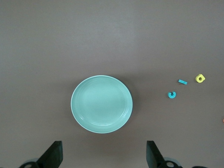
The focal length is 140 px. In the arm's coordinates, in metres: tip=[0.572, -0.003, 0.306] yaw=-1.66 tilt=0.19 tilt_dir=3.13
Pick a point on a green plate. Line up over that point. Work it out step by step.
Green plate: pixel (101, 104)
Where the gripper would land: (109, 83)
Offset right in the picture ≈ -0.026 m
Offset up in the picture ≈ -0.071 m
Picture right, in the arm's axes = (cos(yaw), sin(yaw)) = (cos(-1.66), sin(-1.66)) = (-0.089, -0.996)
Picture up, in the arm's axes = (-sin(yaw), cos(yaw)) = (0.996, -0.089)
Move = offset right × picture right + offset up × picture up = -0.026 × (-0.089, -0.996) + (-0.071) × (0.996, -0.089) = (-0.068, 0.032) m
New position = tip + move = (0.572, -0.003) + (-0.068, 0.032) = (0.504, 0.029) m
Distance to move = √((-0.068)² + 0.032²) = 0.075 m
Lined up to begin with (within 0.02 m)? 0.075 ≥ 0.02, so no
